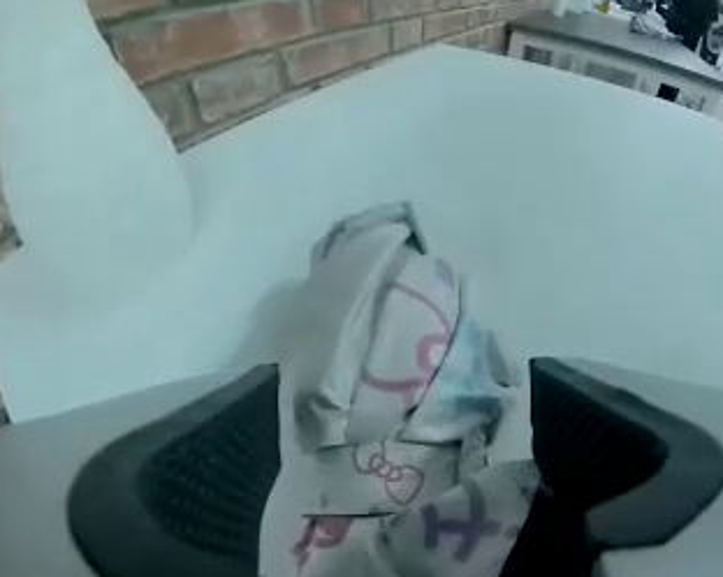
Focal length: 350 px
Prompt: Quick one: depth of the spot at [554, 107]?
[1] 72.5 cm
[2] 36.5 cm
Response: 2

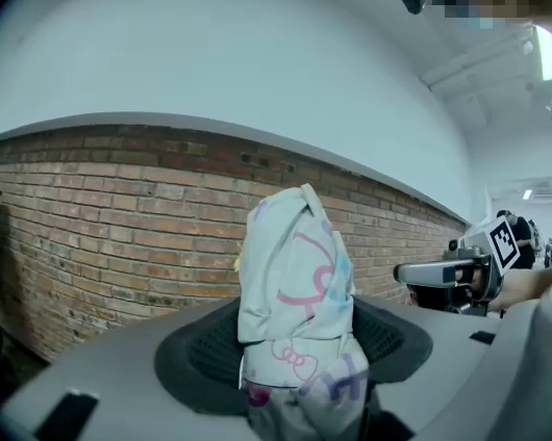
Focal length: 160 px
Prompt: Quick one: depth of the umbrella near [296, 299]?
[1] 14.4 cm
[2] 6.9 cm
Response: 2

